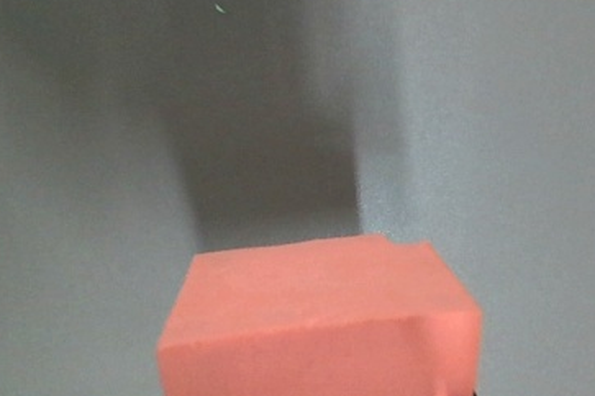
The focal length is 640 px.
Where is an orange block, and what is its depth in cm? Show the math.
Position in the image: (318, 359)
Edge pixels: (164, 393), (472, 393)
Span in pixels = 472 - 164 = 308 px
Actual span: about 6.1 cm
Distance = focal length * actual span / span in pixels = 640 * 6.1 / 308 = 12.7 cm
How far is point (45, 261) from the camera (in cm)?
24.4
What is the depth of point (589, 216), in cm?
27.2
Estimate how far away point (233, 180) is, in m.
0.249
